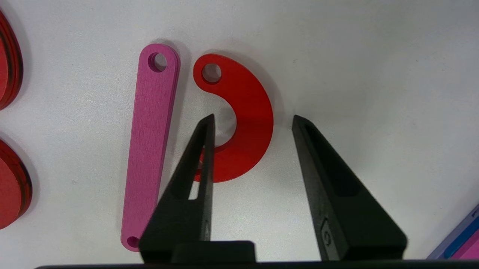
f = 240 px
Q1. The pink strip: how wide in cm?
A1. Approximately 2.0 cm

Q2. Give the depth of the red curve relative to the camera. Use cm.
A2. Approximately 12.3 cm

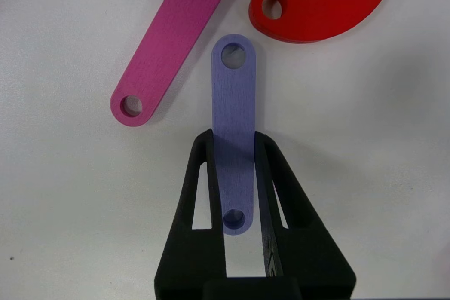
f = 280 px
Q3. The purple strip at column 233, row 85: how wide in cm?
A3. Approximately 1.6 cm

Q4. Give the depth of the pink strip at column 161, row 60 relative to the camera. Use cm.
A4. Approximately 9.4 cm

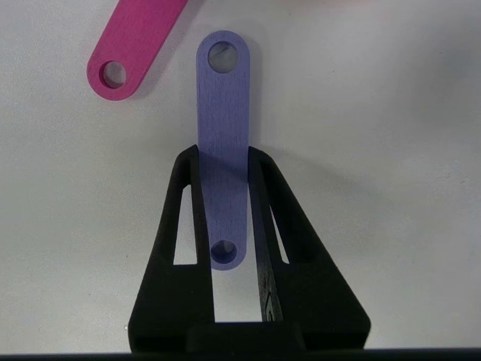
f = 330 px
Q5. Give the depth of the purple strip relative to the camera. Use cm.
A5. Approximately 10.8 cm

